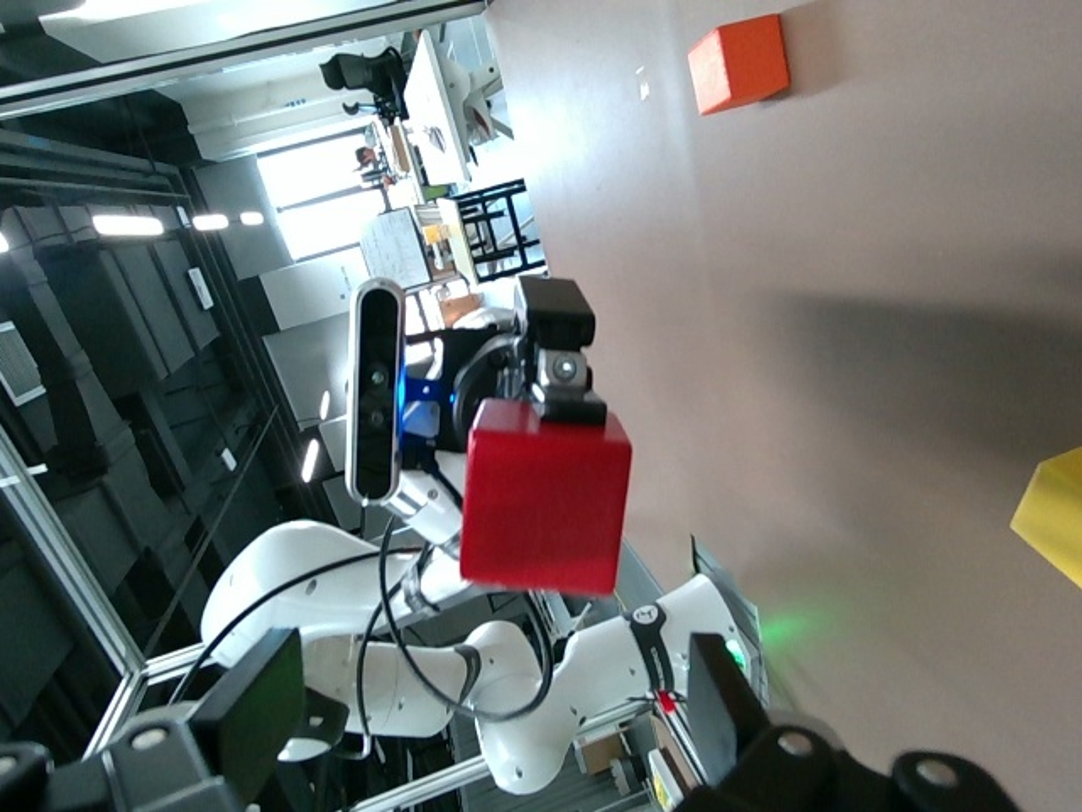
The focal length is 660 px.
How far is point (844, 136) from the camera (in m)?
0.42
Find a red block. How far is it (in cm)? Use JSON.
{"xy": [546, 482], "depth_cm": 25.7}
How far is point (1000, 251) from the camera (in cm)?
34.2
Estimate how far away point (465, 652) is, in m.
0.78
